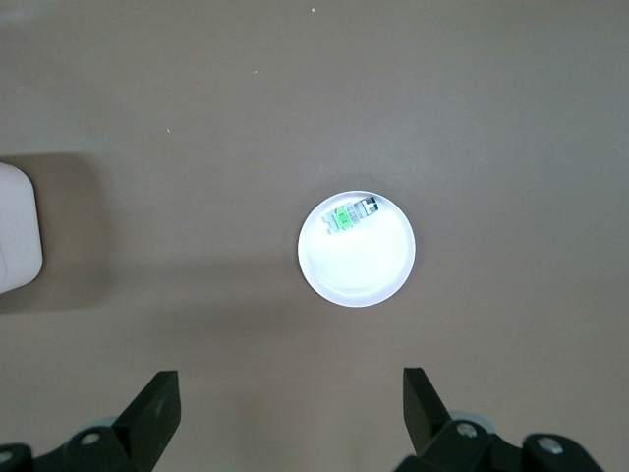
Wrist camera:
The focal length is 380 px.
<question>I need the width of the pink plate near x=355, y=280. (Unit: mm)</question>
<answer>The physical width of the pink plate near x=355, y=280 comes out to 185 millimetres.</answer>
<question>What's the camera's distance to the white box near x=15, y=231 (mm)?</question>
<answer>The range from the camera to the white box near x=15, y=231 is 555 millimetres.</answer>
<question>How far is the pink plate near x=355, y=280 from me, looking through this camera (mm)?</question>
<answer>The scene depth at the pink plate near x=355, y=280 is 618 millimetres.</answer>
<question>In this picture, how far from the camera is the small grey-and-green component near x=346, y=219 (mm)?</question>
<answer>The small grey-and-green component near x=346, y=219 has a depth from the camera of 579 millimetres.</answer>
